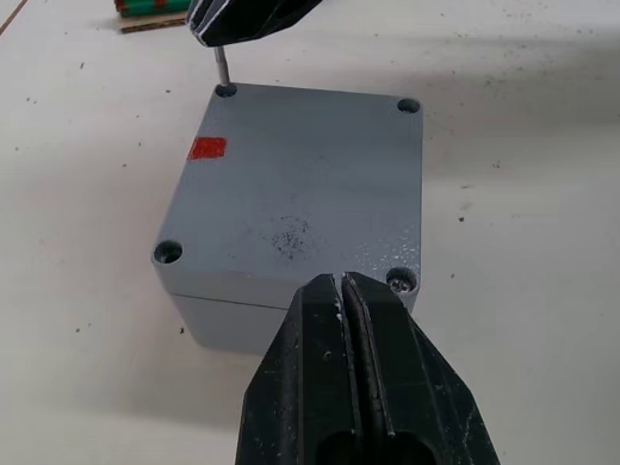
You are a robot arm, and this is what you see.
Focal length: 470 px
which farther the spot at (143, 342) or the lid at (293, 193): the spot at (143, 342)
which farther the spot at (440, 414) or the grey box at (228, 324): the grey box at (228, 324)
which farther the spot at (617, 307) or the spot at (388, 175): the spot at (617, 307)
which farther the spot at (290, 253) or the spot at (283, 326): the spot at (290, 253)
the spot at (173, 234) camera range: 125 mm
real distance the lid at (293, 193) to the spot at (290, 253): 20 mm
